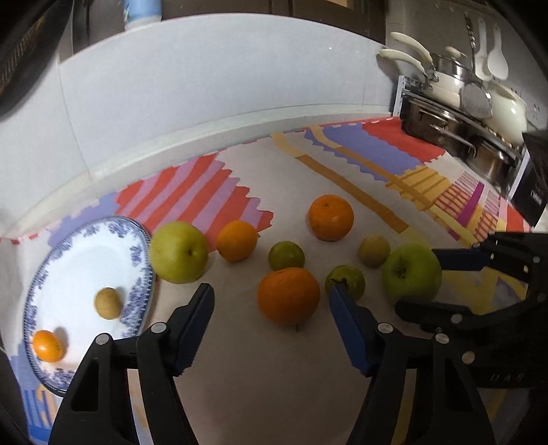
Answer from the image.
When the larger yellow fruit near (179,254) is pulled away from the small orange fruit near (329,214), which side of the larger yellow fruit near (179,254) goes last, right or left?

Right.

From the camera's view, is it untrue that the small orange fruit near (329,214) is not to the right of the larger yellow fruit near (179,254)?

Yes.

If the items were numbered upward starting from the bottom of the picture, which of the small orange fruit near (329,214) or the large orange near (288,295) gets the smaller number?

The large orange.

